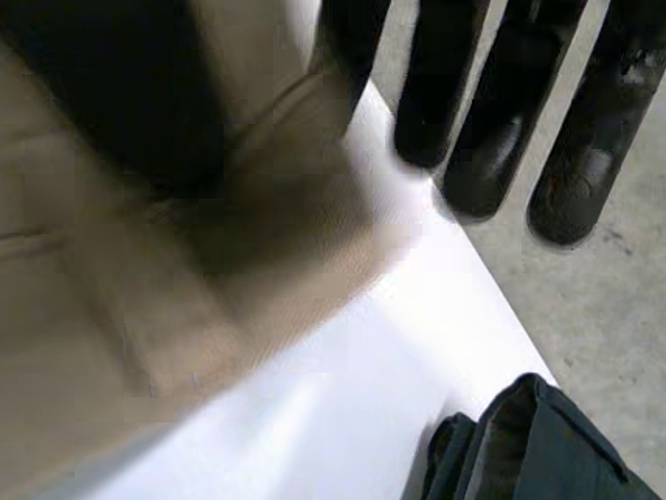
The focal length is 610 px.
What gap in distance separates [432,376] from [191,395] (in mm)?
174

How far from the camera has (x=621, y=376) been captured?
0.520 metres

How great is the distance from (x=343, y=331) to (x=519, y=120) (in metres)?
0.170

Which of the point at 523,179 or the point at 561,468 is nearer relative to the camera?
the point at 561,468

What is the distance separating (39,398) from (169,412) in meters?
0.039

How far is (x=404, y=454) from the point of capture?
271 millimetres

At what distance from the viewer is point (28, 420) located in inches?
5.89

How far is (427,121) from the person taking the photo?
14.6 centimetres

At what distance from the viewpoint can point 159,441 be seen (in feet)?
0.574

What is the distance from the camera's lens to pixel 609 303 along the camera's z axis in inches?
20.10

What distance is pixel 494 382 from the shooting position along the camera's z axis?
41.0 centimetres

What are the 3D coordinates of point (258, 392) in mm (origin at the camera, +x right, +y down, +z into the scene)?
(-26, 50, 217)

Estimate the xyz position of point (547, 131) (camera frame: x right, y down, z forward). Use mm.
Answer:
(178, -99, 498)

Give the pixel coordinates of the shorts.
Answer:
(31, 342)

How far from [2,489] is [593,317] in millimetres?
484

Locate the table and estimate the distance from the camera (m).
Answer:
(264, 496), 0.195 m

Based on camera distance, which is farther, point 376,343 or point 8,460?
point 376,343

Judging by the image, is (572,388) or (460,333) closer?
(460,333)

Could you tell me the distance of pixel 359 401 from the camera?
265 mm
